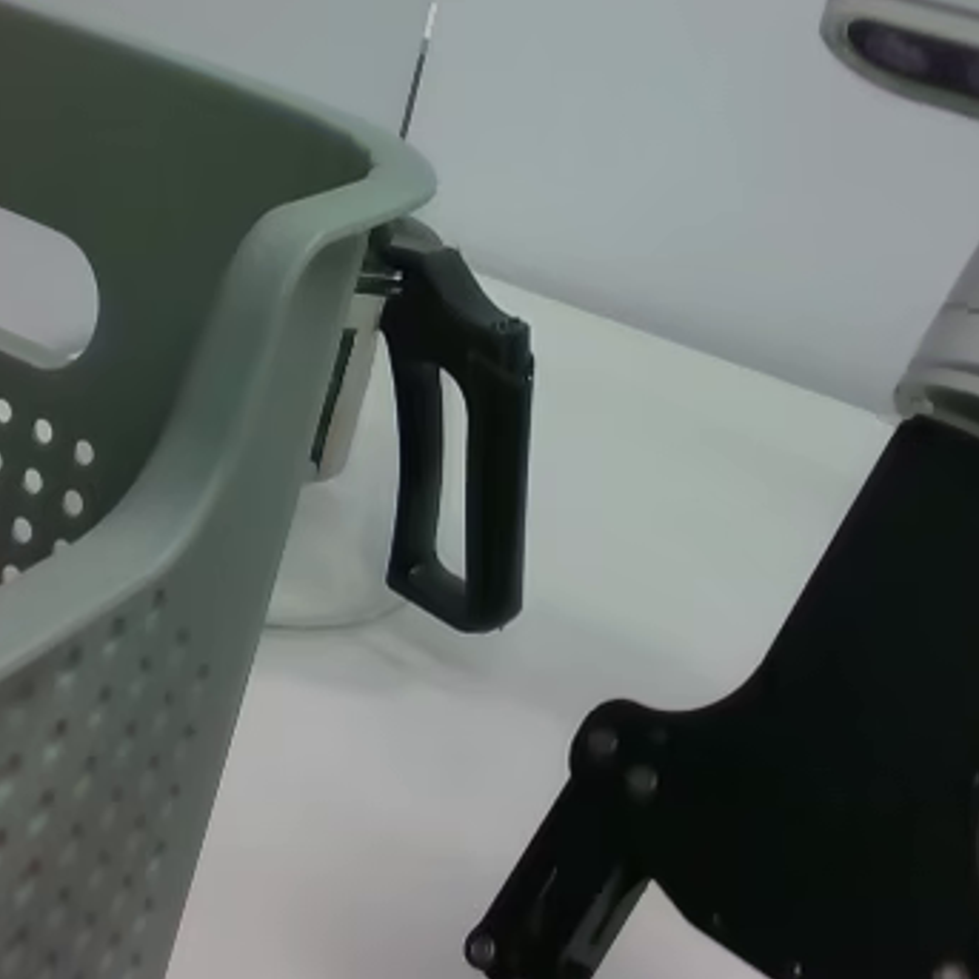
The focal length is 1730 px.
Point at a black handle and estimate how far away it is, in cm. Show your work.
Position in the image: (440, 326)
Opposite edges: (453, 250), (466, 633)
Size in pixels = sqrt((466 - 453)**2 + (633 - 250)**2) = 383 px
Real size ~ 10.9 cm
Distance = focal length * real size / size in pixels = 1730 * 10.9 / 383 = 49.2 cm
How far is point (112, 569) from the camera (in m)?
0.199
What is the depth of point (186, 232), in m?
0.300
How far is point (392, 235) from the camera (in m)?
0.495
